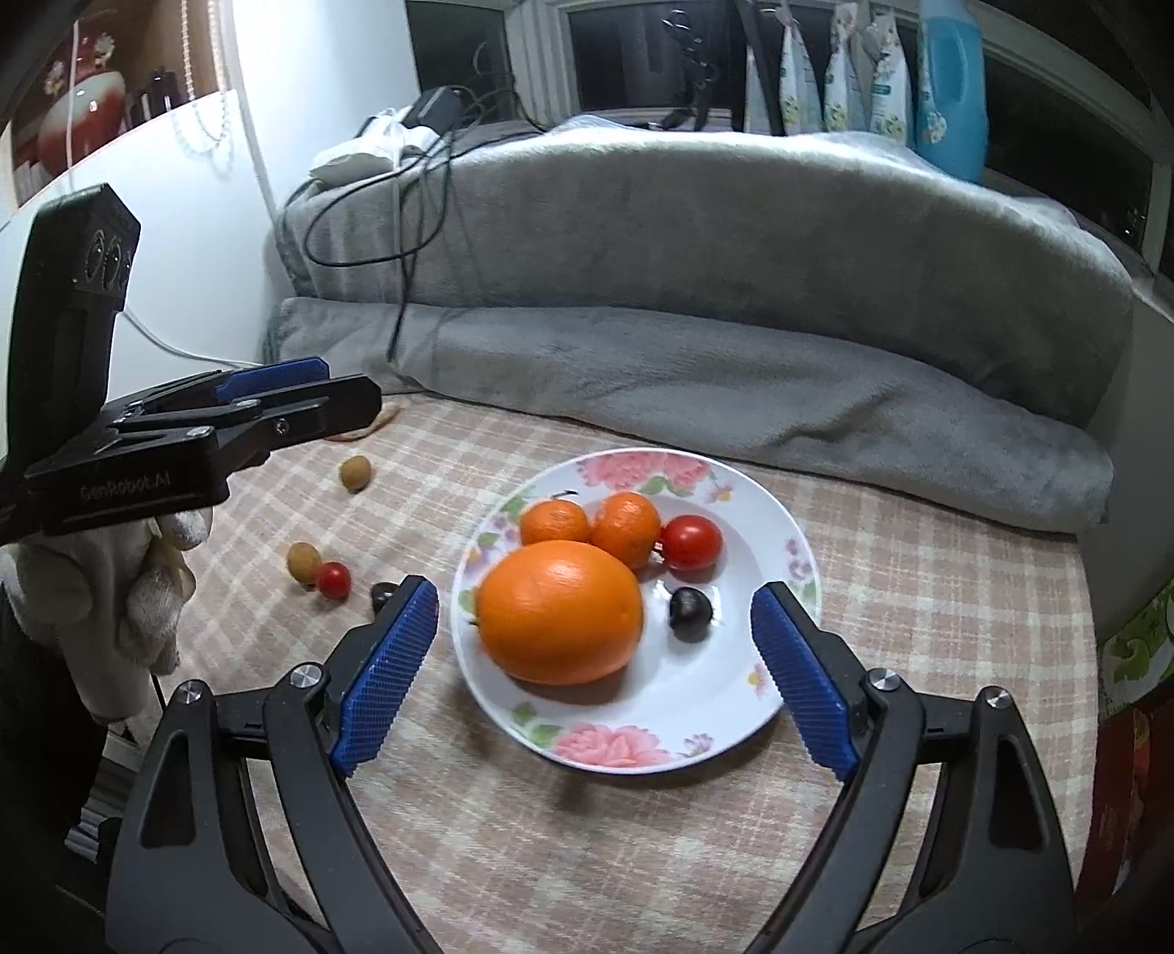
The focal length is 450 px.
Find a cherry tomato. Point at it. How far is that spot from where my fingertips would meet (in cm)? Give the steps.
Where the fingertips would meet: pixel (594, 588), depth: about 12.9 cm
Cherry tomato: pixel (690, 541), depth: about 22.3 cm
Ahead = object depth - fingertip depth = 22.3 - 12.9 = 9.4 cm
Right of the fingertips: about 4.9 cm
Down from the fingertips: about 0.3 cm
Distance = sqrt(ahead^2 + right^2 + down^2) = sqrt(9.4^2 + 4.9^2 + 0.3^2) = 10.6 cm
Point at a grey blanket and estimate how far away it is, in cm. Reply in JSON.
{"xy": [743, 392], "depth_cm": 28.6}
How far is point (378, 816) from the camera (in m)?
0.153
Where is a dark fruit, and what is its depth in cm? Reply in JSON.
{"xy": [690, 610], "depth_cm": 20.5}
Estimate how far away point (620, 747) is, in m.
0.158
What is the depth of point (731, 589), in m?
0.223
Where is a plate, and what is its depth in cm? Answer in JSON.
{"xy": [679, 704], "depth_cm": 18.0}
